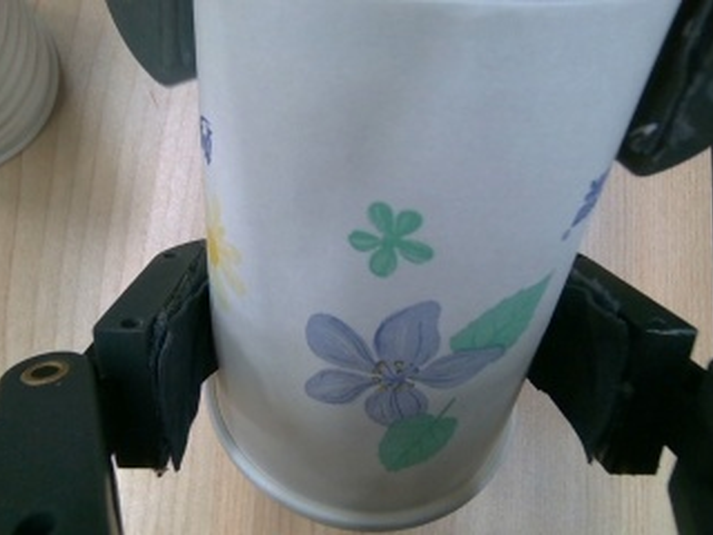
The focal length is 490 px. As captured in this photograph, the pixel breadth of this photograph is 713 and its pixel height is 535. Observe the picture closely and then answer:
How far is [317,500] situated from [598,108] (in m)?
0.064

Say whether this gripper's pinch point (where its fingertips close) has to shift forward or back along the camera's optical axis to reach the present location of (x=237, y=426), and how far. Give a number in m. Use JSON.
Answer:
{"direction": "back", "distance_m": 0.037}

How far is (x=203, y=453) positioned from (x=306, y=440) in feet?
0.328

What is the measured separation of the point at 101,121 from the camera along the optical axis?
0.528ft

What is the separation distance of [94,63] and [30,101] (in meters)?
0.028

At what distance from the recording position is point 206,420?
0.496ft

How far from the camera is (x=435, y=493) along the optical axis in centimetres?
7.5

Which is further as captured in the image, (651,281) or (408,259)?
(651,281)

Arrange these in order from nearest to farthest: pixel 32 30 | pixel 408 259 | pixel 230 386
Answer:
pixel 408 259, pixel 230 386, pixel 32 30

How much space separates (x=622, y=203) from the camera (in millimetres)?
183

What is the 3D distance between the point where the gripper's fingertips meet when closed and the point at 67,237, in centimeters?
10.6

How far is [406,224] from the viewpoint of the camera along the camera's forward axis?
0.048m

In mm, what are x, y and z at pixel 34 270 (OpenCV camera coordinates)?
(-106, 1, 151)

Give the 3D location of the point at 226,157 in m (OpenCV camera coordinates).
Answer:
(-0.014, -0.012, 0.052)

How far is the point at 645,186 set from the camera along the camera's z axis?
0.185 m

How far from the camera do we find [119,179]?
0.522 feet

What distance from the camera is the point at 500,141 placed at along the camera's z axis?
0.043m

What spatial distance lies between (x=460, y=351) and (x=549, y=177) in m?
0.022

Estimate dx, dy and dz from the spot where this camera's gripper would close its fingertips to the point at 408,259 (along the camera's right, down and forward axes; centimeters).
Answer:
(0.5, -0.3, -6.2)

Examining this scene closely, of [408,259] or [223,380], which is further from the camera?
[223,380]

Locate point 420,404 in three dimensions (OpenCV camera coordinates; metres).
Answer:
(0.008, 0.017, 0.061)

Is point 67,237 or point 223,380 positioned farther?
point 67,237

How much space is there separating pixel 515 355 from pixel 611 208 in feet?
0.469

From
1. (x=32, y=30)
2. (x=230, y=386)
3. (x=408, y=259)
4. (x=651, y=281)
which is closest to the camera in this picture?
(x=408, y=259)

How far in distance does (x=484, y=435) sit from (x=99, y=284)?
132 millimetres

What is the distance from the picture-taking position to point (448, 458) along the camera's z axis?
7.1cm

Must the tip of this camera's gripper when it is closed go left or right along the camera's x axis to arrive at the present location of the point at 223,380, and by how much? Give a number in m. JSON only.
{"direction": "left", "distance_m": 0.021}
